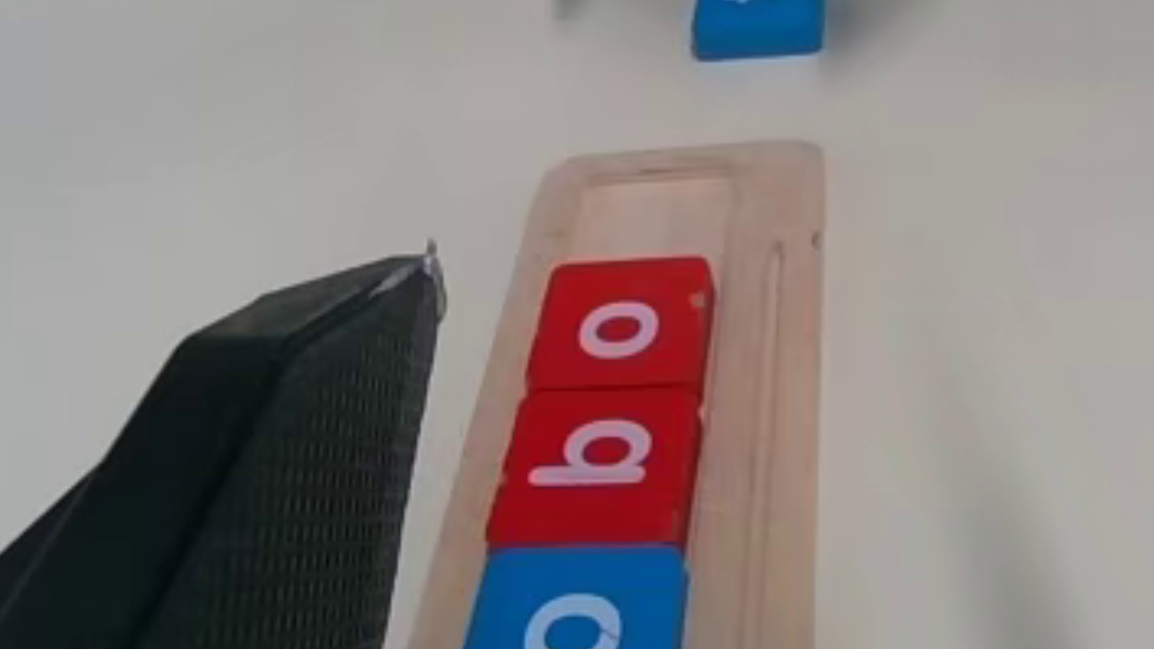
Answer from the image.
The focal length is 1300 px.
Advising a photographer using on-camera flash on two matching objects: which risks being underexposed, the blue tile at pixel <764, 4> or the red tile at pixel <598, 471>?
Answer:
the blue tile
If the camera fired its flash, would the red tile at pixel <598, 471> catch less of that light than the blue tile at pixel <764, 4>?
Answer:
no
